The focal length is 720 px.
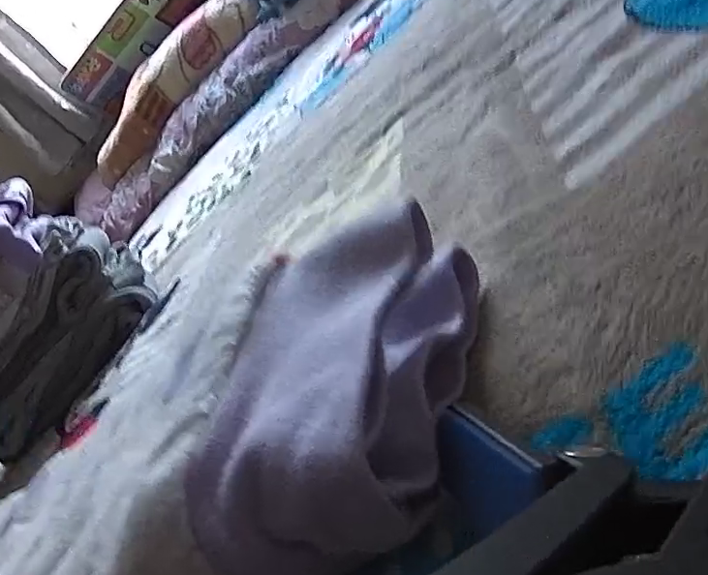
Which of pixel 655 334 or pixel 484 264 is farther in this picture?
pixel 484 264

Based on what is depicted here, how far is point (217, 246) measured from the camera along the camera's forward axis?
61.4cm

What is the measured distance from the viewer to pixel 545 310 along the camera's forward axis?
18.6 cm

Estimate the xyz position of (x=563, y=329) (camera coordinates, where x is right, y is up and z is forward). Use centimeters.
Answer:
(5.2, -1.1, 17.4)

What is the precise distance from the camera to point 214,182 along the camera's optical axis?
104.4 cm

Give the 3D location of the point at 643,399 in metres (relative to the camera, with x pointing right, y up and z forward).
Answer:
(0.059, -0.023, 0.137)

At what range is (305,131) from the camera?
0.65 metres

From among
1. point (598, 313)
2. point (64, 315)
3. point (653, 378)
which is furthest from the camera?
point (64, 315)

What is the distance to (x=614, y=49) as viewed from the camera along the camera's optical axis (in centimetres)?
24.6

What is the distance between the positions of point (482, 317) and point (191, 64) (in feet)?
4.63

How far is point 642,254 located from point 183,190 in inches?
49.20

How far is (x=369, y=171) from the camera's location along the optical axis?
0.42 metres

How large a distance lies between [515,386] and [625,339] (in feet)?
0.11

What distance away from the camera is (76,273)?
669mm

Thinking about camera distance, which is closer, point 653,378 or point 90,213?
point 653,378

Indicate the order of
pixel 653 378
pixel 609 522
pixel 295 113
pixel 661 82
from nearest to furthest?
1. pixel 609 522
2. pixel 653 378
3. pixel 661 82
4. pixel 295 113

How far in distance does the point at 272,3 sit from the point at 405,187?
109.6 cm

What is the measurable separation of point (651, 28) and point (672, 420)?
0.539 feet

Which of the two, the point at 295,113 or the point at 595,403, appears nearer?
the point at 595,403

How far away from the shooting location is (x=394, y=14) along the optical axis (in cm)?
73.8

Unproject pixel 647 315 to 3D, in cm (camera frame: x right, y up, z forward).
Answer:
(6.6, -0.7, 15.2)

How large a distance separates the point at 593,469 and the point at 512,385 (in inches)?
3.39

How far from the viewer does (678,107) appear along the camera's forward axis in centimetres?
19.1
